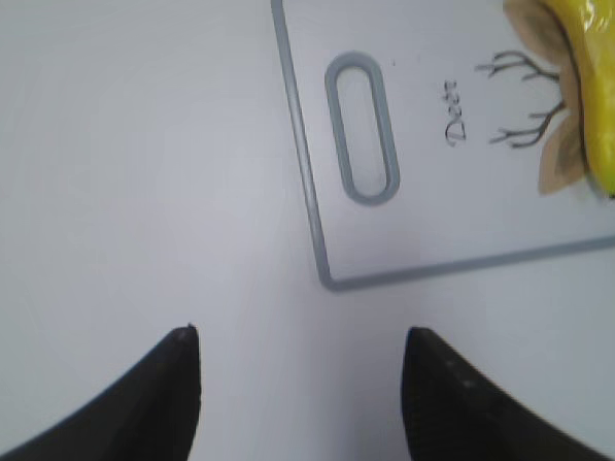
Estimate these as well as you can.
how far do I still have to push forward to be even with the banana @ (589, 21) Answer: Approximately 9.8 inches.
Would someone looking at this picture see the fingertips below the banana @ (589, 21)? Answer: Yes.
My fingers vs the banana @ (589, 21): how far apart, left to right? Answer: Should be 7.3 inches right.
